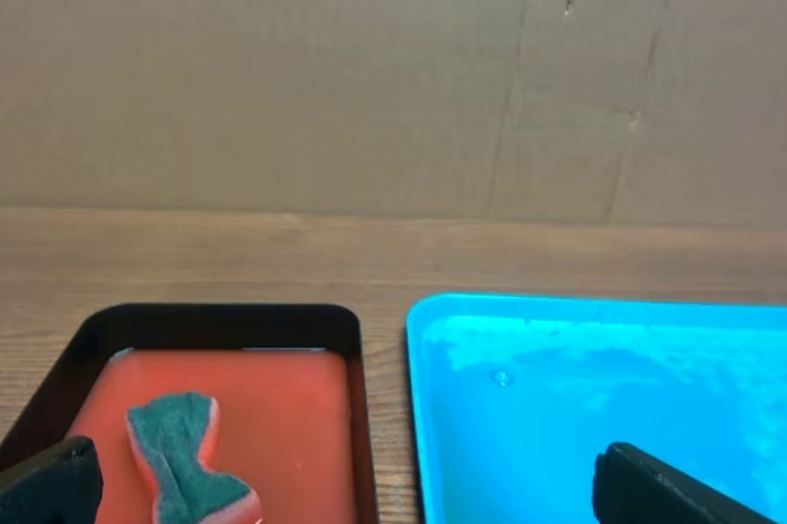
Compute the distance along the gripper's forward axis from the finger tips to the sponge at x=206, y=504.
4 inches

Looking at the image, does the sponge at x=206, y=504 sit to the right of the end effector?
nope

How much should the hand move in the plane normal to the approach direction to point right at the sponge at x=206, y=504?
left by 3 inches, down by 5 inches

